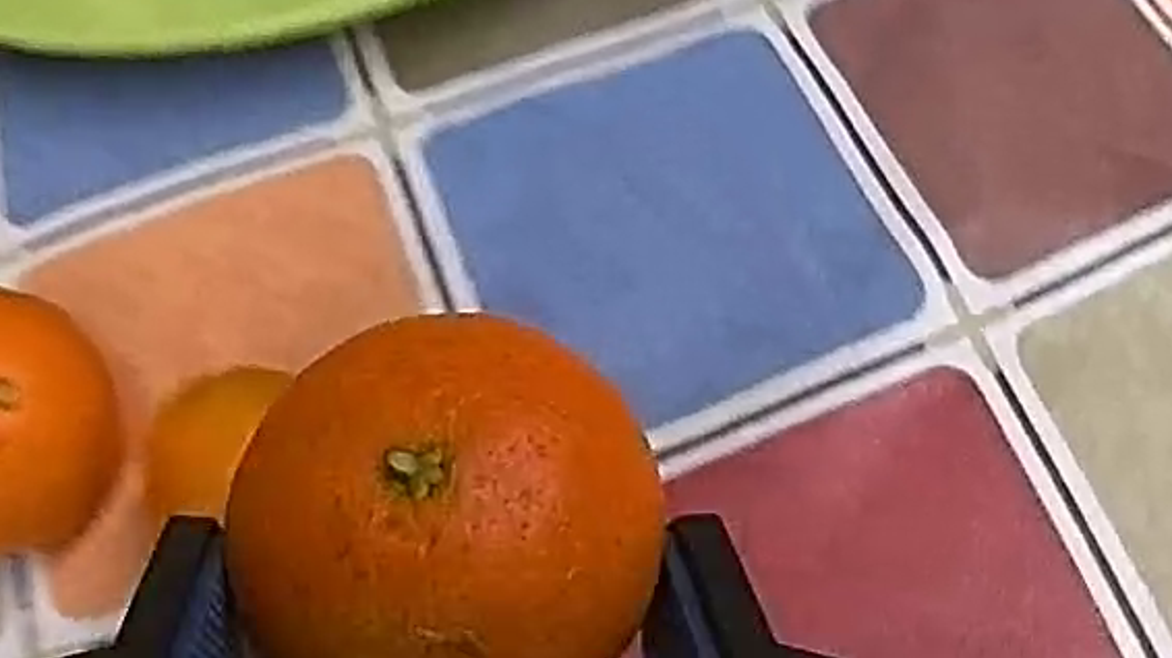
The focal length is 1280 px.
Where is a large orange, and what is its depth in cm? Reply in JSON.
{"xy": [444, 530], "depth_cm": 10.0}
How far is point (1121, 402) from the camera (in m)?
0.18
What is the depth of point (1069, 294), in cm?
18.8
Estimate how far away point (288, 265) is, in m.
0.21
